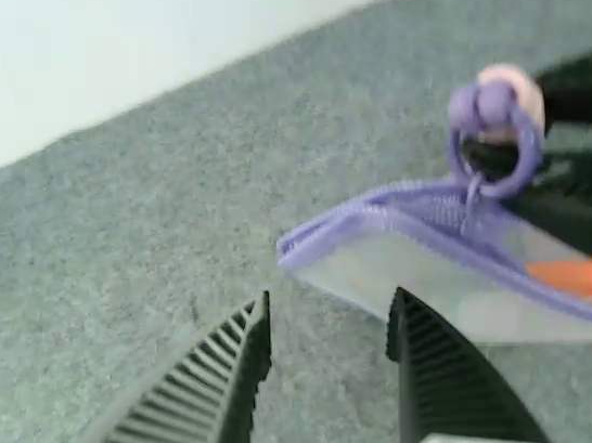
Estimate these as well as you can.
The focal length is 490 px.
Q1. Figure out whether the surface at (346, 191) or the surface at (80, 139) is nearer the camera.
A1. The surface at (346, 191).

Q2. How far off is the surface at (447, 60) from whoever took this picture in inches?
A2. 18.2 inches.

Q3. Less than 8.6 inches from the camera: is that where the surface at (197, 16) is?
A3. No.

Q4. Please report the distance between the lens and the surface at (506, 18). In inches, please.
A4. 18.7 inches.

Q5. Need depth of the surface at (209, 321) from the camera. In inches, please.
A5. 15.0 inches.

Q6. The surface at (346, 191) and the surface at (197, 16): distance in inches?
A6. 8.6 inches.

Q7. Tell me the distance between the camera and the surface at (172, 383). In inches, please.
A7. 3.8 inches.

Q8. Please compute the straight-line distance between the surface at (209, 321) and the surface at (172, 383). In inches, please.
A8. 11.5 inches.

